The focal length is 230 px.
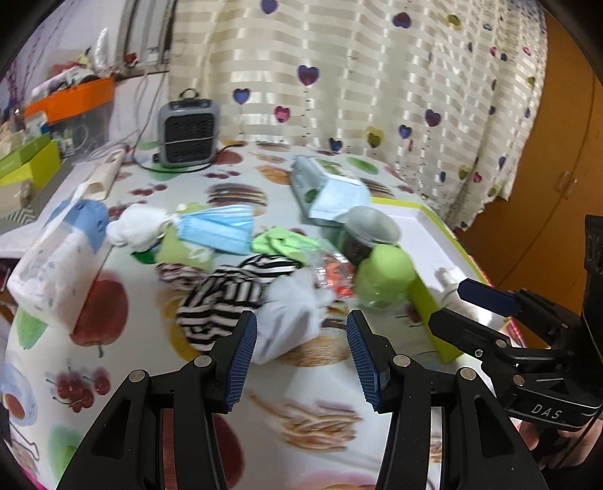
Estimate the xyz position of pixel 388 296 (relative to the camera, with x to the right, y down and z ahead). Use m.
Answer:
(0.085, 0.039, 0.213)

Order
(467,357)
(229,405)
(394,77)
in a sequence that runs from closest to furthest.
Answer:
(229,405), (467,357), (394,77)

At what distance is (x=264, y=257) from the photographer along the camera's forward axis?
0.747 ft

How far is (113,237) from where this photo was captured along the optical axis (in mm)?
196

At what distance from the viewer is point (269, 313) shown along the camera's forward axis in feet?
0.529

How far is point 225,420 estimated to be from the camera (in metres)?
0.136

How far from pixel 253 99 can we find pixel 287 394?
61.7cm

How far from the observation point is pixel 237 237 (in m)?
0.237

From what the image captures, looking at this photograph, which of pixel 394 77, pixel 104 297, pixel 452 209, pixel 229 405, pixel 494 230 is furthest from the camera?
pixel 452 209

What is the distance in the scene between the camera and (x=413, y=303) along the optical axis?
10.17 inches

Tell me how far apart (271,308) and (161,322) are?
0.361 feet

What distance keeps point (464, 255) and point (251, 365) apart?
0.359 meters

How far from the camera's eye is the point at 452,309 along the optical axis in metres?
0.216

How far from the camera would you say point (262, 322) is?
0.163 m

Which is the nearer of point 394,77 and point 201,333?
point 201,333

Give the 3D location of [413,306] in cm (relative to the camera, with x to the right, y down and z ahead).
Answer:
(13.9, 6.2, 25.9)

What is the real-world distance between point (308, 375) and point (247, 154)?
468mm

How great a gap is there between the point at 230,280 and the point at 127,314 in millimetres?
113

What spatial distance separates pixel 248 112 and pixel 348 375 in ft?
1.991

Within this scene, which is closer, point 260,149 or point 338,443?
point 338,443

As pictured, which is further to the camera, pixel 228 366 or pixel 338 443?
pixel 338 443

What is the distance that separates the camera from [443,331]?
113 millimetres

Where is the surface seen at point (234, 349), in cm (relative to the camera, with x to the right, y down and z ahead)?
(-2.6, 3.7, 8.4)
